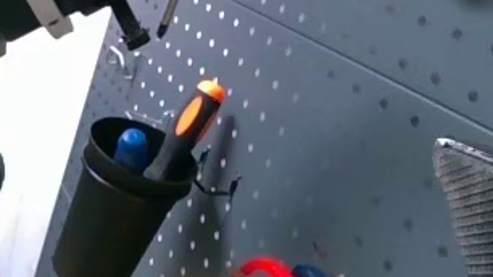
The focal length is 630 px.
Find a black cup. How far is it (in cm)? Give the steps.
Position in the image: (120, 208)
Opposite edges: (74, 195), (159, 225)
Size in the image = √((159 − 74)² + (225 − 195)²) = 90 px
Physical size ≈ 6.5 cm
Distance from the camera = focal length × physical size / size in the image = 630 × 6.5 / 90 = 45.5 cm
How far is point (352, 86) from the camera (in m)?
0.378
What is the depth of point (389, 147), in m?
0.347
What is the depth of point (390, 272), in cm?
33.3
